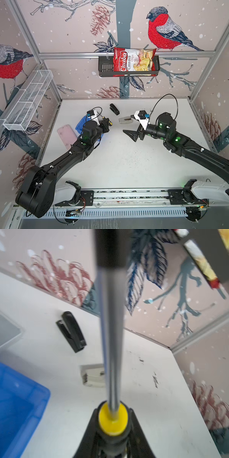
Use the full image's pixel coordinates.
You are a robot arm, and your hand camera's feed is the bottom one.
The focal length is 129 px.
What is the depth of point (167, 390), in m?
0.532
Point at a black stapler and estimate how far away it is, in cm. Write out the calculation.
Pixel: (72, 332)
Endpoints: (61, 315), (83, 349)
Span in the image = √((83 − 61)² + (349 − 315)²) = 40 px
True span ≈ 10.2 cm
Distance from the camera = focal length × true span ÷ span in the image = 129 × 10.2 ÷ 40 = 32.9 cm
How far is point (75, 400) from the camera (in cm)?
28.3
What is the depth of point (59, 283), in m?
0.434
